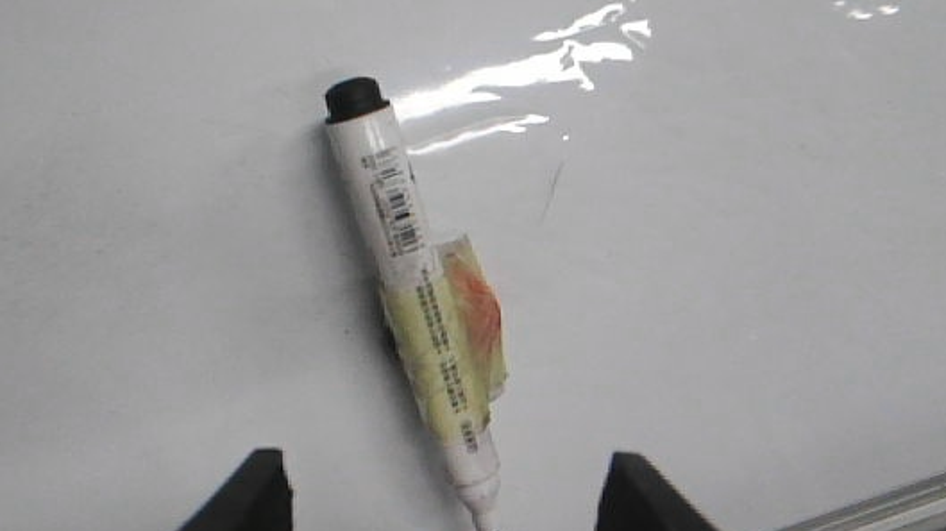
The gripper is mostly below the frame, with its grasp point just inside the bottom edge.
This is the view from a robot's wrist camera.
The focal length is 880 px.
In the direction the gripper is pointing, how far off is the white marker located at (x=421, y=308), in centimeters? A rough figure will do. 9
